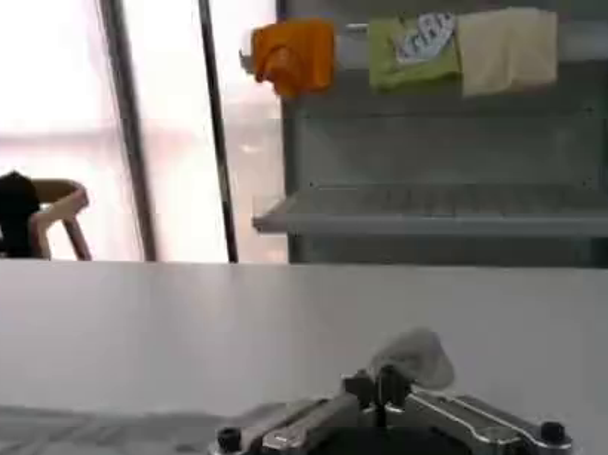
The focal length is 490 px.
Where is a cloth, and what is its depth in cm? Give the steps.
Location: (507, 36)
Opposite edges: (461, 54), (557, 45)
Span in pixels = √((557 − 461)² + (54 − 45)²) = 96 px
Actual span ≈ 18.9 cm
Distance from the camera = focal length × actual span / span in pixels = 490 × 18.9 / 96 = 96.5 cm
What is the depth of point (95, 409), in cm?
34.1
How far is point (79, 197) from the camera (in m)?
1.625
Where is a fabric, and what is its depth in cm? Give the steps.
Location: (411, 45)
Opposite edges: (370, 56), (455, 46)
Span in pixels = √((455 − 370)² + (56 − 46)²) = 86 px
Actual span ≈ 17.6 cm
Distance from the camera = focal length × actual span / span in pixels = 490 × 17.6 / 86 = 100.3 cm
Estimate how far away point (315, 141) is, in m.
1.478
